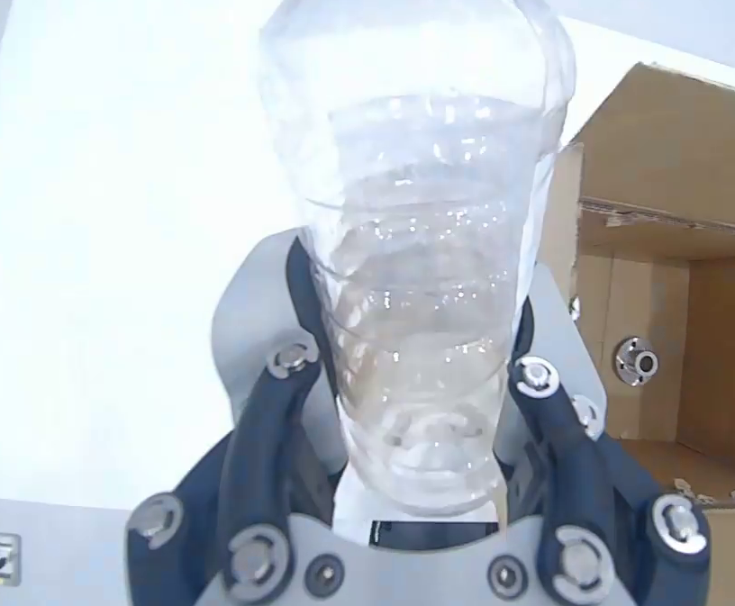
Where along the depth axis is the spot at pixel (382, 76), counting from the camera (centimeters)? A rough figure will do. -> Its depth is about 7 centimeters.
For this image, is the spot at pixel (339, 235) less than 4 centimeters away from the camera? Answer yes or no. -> No
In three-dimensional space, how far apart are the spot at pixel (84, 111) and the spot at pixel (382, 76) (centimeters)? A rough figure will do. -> I'd say 48 centimeters.
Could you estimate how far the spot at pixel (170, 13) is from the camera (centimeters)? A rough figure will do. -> I'd estimate 43 centimeters.
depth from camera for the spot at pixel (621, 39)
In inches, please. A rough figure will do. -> The spot at pixel (621, 39) sits about 18 inches away.
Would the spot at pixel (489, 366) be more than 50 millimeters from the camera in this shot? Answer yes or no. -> Yes
